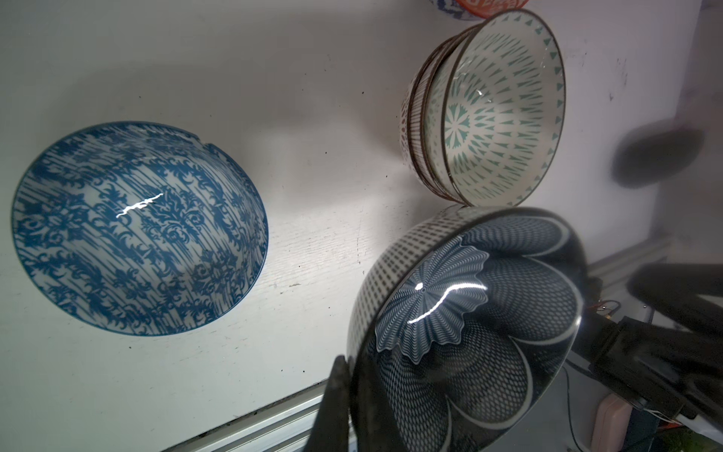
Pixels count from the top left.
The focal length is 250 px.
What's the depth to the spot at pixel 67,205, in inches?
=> 5.5 inches
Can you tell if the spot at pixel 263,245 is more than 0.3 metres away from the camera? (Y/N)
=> N
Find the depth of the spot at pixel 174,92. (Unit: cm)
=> 17.3 centimetres
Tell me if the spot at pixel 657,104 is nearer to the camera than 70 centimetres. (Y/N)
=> Y
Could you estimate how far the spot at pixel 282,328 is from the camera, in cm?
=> 24.8 centimetres
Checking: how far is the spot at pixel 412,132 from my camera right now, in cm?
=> 17.8 centimetres
